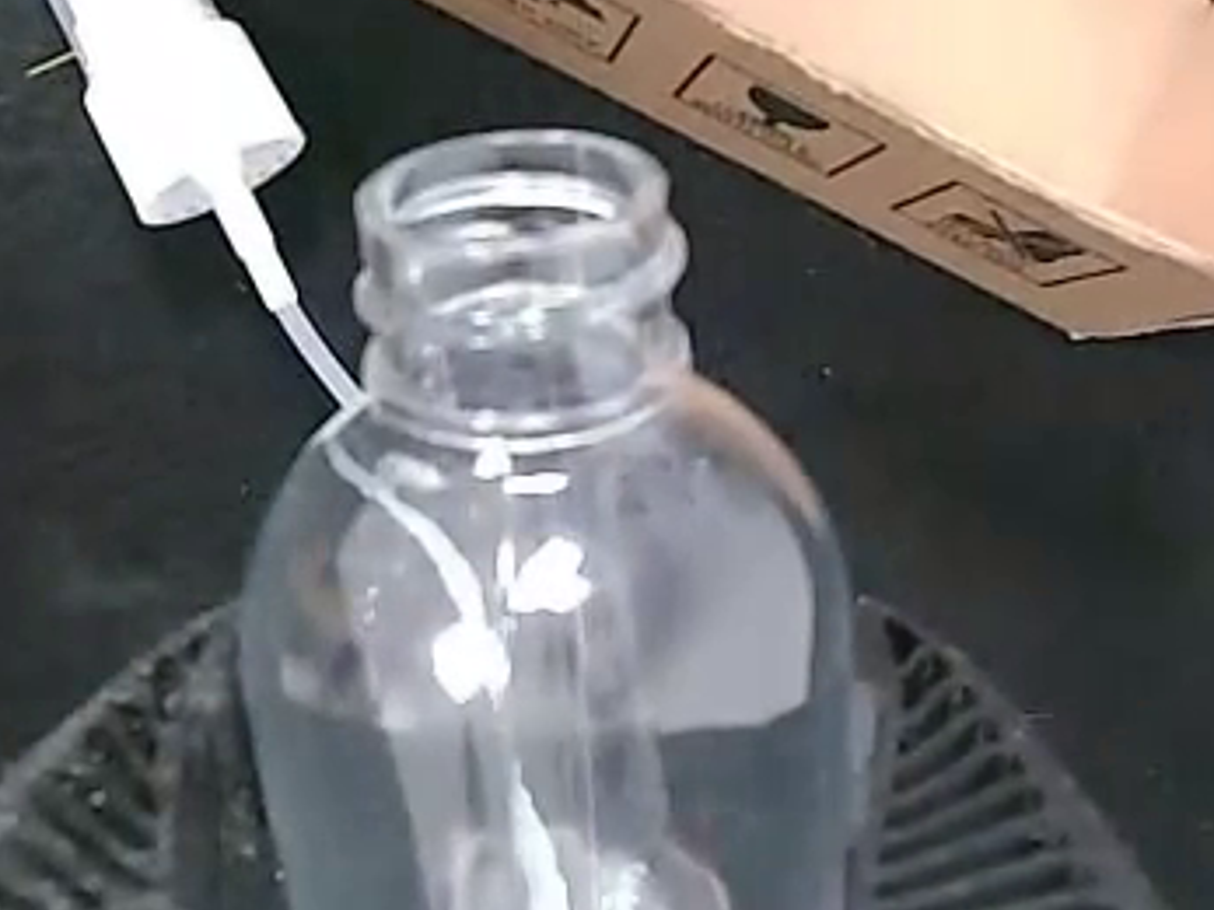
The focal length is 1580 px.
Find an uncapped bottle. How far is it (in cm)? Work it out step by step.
Position in the image: (537, 544)
Endpoints: (246, 722), (862, 722)
Size in the image = 862 - 246 = 616 px
Real size ~ 4.6 cm
Depth = focal length * real size / size in the image = 1580 * 4.6 / 616 = 11.8 cm
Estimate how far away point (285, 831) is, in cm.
11.8
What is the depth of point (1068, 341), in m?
0.23
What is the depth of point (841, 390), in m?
0.22
